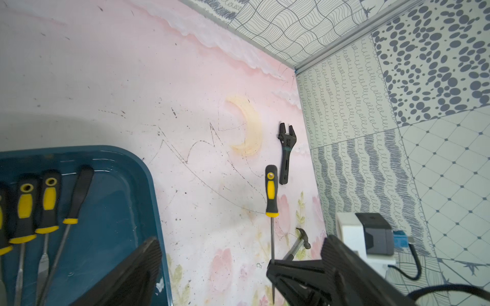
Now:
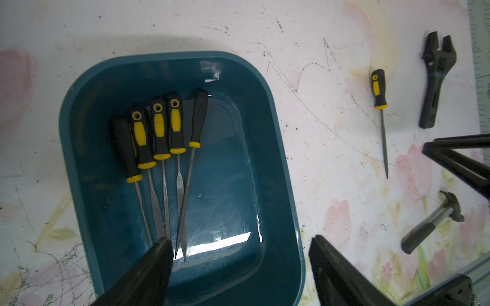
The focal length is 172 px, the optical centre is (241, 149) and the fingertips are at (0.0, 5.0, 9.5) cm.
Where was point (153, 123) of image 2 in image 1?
[17, 204]
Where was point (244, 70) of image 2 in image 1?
[126, 158]
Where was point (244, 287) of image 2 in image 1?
out of view
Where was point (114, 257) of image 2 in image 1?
out of view
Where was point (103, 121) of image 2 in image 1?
out of view
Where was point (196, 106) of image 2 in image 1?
[78, 182]
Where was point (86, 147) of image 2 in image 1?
out of view
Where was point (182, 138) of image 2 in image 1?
[56, 215]
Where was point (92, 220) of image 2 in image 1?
out of view
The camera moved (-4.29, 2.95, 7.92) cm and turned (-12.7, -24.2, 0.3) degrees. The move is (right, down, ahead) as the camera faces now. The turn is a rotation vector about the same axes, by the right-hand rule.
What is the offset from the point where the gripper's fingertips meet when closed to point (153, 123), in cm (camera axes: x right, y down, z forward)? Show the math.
Match in image 1: (17, 204)
Lens distortion: small, but non-square pixels can throw off triangulation
Estimated depth ≈ 17.7 cm
Right of the camera ≈ -9.0 cm
Down from the camera ≈ -2.5 cm
Offset = (right, down, depth) - fingertips = (-9.0, -2.5, 17.7) - (0.0, 5.0, 9.5) = (-9.0, -7.5, 8.2) cm
Is that point where the fingertips would close? no
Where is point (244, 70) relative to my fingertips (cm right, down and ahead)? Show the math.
Match in image 1: (126, 158)
Lens distortion: small, but non-square pixels can throw off triangulation
Estimated depth ≈ 16.2 cm
Right of the camera ≈ 0.3 cm
Down from the camera ≈ -6.9 cm
Offset = (right, down, depth) - fingertips = (0.3, -6.9, 16.2) - (0.0, 5.0, 9.5) = (0.3, -11.9, 6.7) cm
Is that point where the fingertips would close? no
